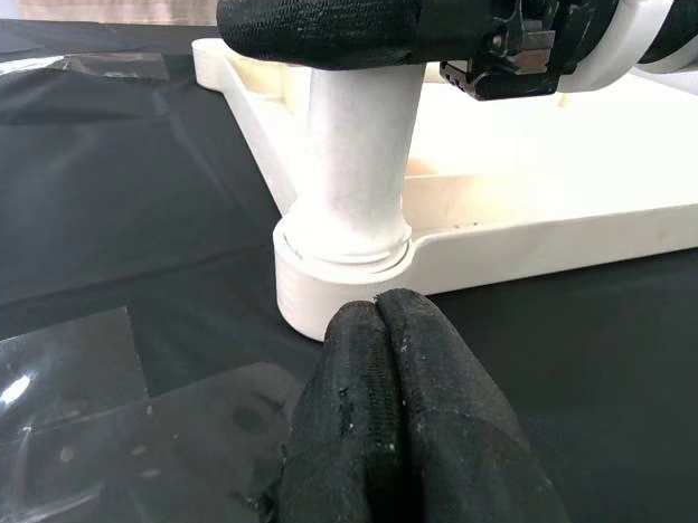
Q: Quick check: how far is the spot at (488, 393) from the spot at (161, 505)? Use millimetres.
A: 111 millimetres
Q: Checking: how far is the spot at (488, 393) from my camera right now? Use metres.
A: 0.064 metres
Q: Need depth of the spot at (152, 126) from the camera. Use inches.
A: 13.0 inches
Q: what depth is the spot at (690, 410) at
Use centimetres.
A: 18.0 centimetres
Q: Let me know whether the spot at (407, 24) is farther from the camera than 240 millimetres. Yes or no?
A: no
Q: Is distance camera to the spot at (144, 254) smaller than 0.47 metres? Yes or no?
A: yes
